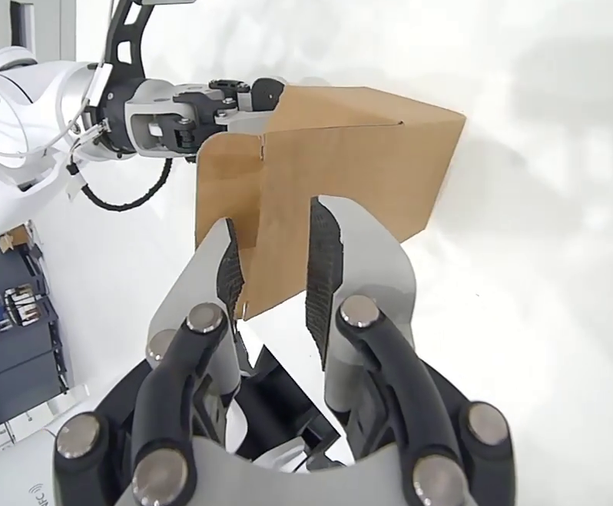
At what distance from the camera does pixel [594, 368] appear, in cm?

about 21.6 cm

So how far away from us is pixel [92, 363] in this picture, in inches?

about 153.0 in

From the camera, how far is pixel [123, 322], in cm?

about 296.8 cm

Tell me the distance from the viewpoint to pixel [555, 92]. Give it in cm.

about 18.5 cm

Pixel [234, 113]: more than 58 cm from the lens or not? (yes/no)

no

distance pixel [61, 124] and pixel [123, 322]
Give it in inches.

about 120.4 in

